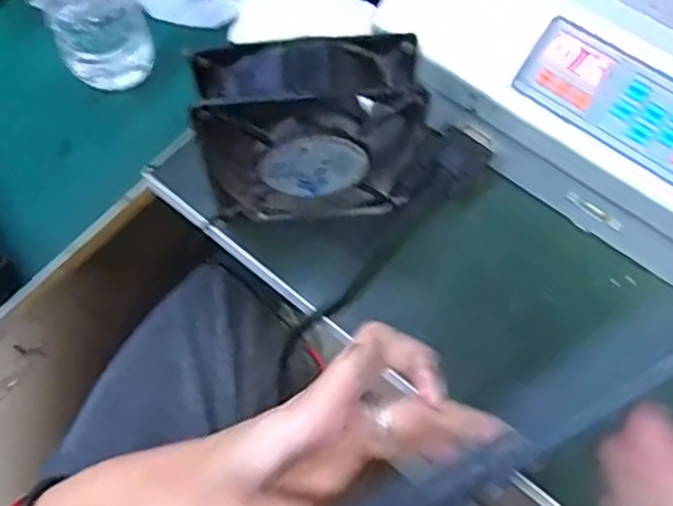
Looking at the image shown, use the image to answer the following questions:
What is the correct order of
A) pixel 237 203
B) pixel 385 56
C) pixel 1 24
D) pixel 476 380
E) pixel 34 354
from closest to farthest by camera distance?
pixel 385 56 → pixel 237 203 → pixel 476 380 → pixel 1 24 → pixel 34 354

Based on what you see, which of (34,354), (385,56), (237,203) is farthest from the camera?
(34,354)

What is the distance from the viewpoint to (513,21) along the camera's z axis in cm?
34.7

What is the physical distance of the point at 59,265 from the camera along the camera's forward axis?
417 mm

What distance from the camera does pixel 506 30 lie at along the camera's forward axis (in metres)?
0.349

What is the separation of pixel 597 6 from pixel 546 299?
0.599ft

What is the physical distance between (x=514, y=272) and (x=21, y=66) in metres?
0.405

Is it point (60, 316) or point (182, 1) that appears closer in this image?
point (182, 1)

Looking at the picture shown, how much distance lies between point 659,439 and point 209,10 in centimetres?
44.4

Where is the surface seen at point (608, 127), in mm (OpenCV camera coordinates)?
(142, -65, 333)

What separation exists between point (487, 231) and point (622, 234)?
8.3 centimetres

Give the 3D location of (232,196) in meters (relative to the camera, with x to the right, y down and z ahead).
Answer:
(-0.063, -0.034, 0.387)

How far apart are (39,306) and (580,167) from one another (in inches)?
41.47

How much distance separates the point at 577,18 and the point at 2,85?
0.418 metres

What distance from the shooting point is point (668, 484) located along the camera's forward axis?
0.231 meters

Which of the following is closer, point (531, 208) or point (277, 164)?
point (277, 164)

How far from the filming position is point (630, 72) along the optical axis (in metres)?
0.328

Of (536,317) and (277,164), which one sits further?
(536,317)

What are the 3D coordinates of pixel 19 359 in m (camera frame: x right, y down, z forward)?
(-0.579, 0.194, 1.168)

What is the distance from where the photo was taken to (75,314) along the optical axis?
1.200 metres

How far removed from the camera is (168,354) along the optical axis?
504 mm

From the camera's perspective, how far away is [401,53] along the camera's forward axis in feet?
1.103

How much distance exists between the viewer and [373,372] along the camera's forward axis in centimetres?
24.7
